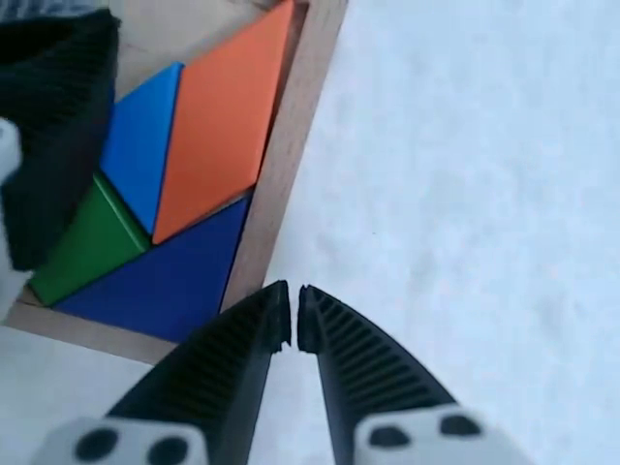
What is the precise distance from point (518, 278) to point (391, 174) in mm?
52

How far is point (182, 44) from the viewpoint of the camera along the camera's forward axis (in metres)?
0.121

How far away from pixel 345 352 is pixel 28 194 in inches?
2.73

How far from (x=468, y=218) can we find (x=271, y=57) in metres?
0.074

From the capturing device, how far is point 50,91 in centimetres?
8.7

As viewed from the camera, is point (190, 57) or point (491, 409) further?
point (491, 409)

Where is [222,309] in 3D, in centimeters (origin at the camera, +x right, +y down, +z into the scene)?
(-3.0, 2.3, 13.0)

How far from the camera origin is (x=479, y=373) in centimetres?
14.5

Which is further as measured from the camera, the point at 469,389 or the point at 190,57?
the point at 469,389

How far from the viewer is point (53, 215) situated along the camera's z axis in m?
0.087

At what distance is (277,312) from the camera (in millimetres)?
118

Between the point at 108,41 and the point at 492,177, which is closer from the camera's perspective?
the point at 108,41

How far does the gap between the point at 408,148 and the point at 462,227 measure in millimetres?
30

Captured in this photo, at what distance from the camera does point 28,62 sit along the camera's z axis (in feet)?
0.298

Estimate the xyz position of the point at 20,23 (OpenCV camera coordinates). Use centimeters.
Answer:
(-6.7, -4.7, 9.7)

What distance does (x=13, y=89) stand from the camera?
0.278ft

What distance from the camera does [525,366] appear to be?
145 millimetres

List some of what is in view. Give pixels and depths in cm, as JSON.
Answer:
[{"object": "green triangle", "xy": [87, 248], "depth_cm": 12.4}]
